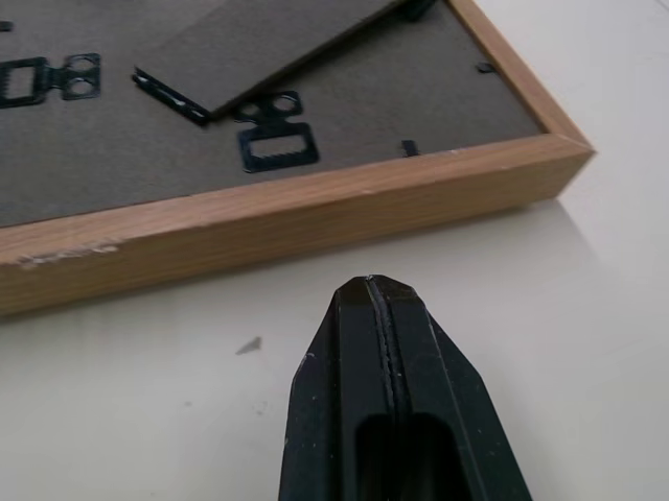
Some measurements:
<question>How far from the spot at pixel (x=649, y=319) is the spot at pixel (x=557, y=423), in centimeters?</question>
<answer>About 5 centimetres</answer>
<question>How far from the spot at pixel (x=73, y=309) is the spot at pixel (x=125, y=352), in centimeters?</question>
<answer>About 2 centimetres</answer>
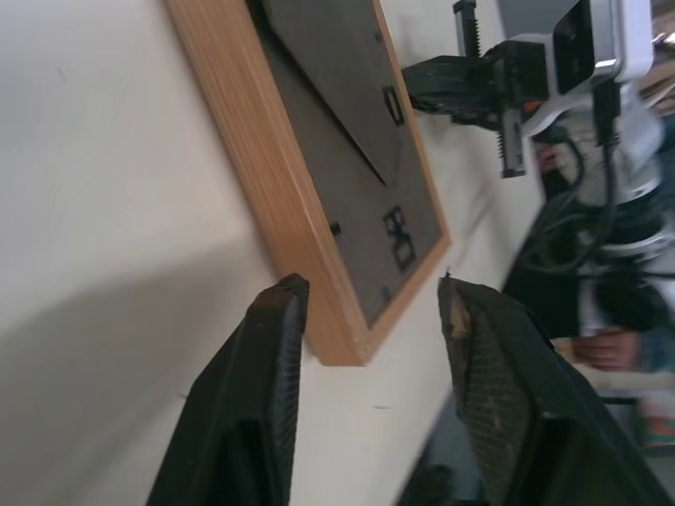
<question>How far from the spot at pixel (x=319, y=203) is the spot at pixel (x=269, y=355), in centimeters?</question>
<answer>About 8 centimetres</answer>
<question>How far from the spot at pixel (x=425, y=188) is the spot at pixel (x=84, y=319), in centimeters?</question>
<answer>About 17 centimetres</answer>
